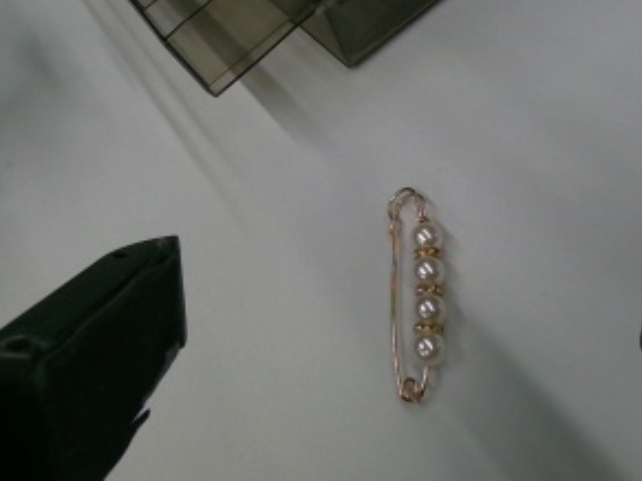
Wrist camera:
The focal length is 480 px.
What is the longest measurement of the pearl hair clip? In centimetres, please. 7.5cm
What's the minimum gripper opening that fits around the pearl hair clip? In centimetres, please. 1.9cm
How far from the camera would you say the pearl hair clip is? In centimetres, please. 17.3cm
